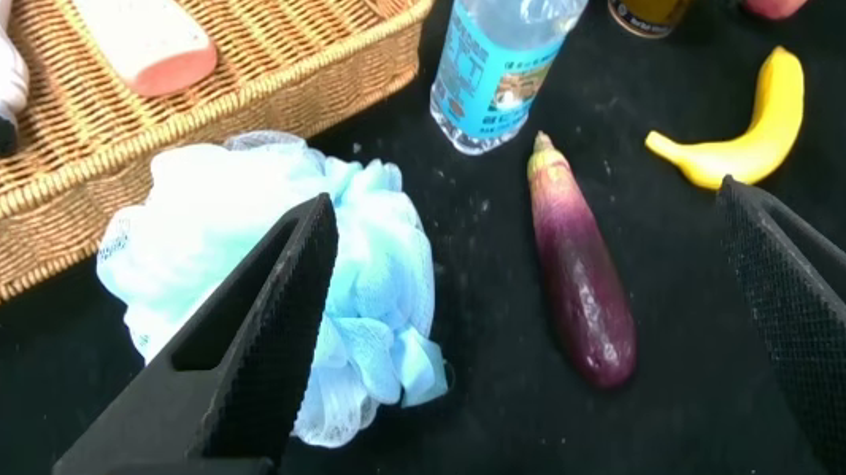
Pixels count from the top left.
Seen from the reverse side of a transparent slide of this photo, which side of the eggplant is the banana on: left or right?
left

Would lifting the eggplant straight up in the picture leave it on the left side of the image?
no

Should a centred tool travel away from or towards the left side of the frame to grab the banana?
away from

